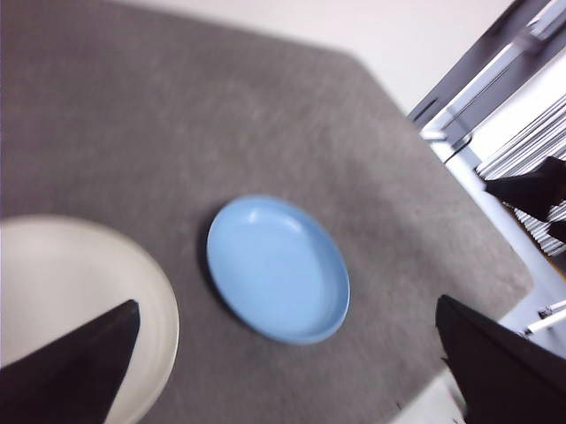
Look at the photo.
Horizontally in the photo, is the path from the white plate at (63, 301) to the blue plate at (279, 268) to the right or to the left? Answer: right
With an aperture of 0.3 m, is the gripper wide enough for the blue plate at (279, 268)? Answer: yes
